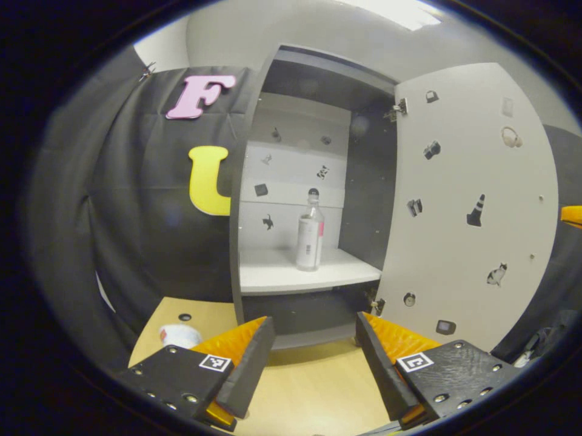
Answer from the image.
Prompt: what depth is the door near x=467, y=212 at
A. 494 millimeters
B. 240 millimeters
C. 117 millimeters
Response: B

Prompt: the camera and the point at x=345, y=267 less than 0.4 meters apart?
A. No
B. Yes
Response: A

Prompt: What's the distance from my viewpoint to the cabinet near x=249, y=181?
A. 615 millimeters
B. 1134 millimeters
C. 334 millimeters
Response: A

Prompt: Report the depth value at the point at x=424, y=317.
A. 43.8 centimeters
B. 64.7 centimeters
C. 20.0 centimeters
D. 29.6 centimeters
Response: D

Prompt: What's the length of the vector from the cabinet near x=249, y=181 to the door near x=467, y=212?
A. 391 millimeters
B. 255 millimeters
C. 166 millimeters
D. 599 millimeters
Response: D

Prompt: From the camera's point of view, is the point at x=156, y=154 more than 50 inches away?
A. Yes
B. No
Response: B

